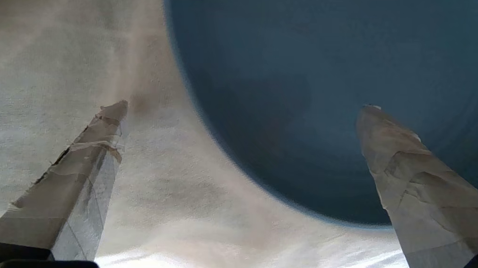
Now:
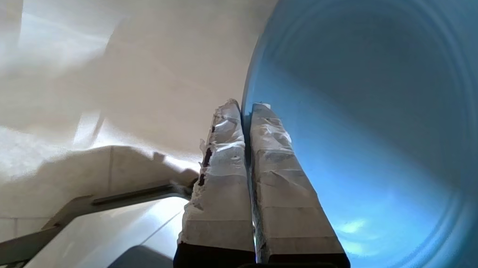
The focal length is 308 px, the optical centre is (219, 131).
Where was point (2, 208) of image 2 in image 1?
out of view
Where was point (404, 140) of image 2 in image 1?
out of view
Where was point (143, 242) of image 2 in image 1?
out of view
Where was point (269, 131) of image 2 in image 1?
moved
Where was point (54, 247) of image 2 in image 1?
out of view
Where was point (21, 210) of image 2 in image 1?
out of view
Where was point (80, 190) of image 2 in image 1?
out of view
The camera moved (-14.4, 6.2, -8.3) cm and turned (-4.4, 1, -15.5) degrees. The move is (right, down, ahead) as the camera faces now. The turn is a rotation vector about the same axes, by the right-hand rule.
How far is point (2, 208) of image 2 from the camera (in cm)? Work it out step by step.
Same point in image 1: out of view, so can't triangulate
Depth by eye ≈ 62.6 cm
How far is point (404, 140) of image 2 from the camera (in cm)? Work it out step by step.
Same point in image 1: out of view, so can't triangulate
Depth by eye ≈ 19.1 cm
